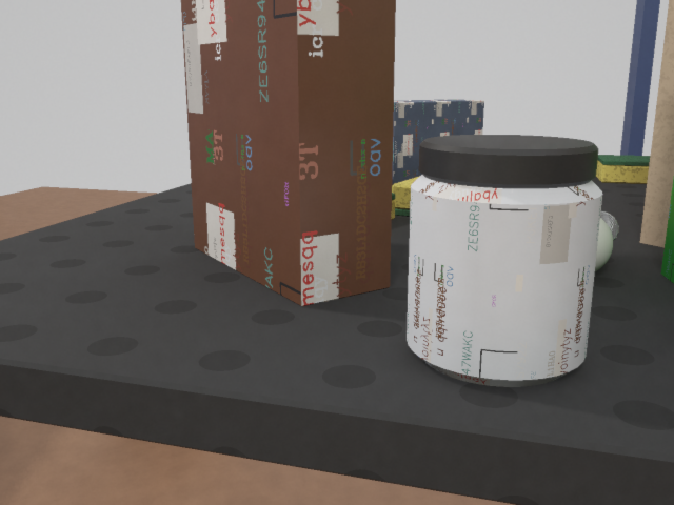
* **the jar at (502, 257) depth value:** 254 mm
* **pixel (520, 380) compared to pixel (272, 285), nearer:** pixel (520, 380)
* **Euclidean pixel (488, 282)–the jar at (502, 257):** 12 mm
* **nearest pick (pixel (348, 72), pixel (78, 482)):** pixel (348, 72)
